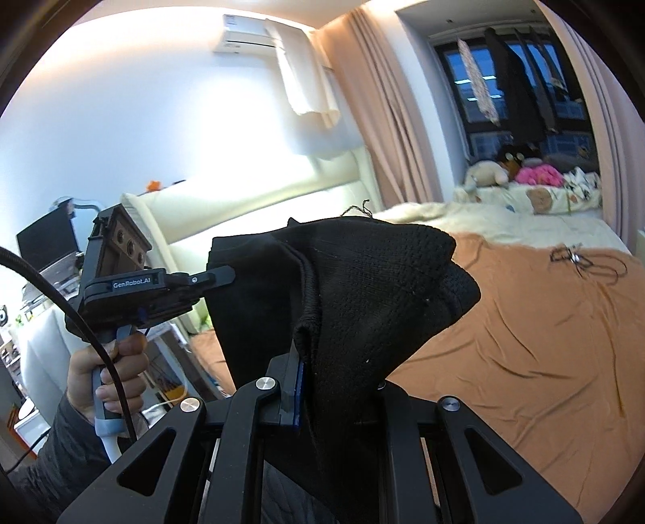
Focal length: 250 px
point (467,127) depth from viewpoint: 2.0 m.
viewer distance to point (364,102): 1.7 m.
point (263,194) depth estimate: 1.4 m.
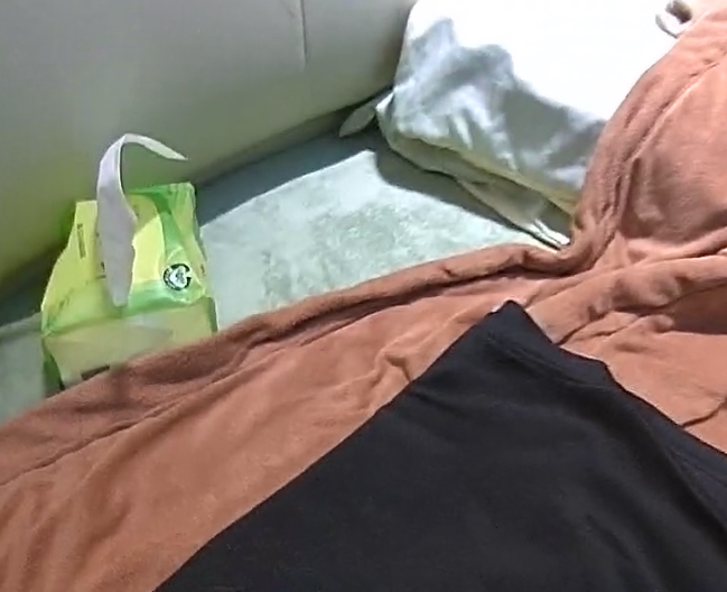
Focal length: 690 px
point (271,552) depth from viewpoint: 0.3 m.
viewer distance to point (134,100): 0.4 m.
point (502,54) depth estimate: 0.5 m.
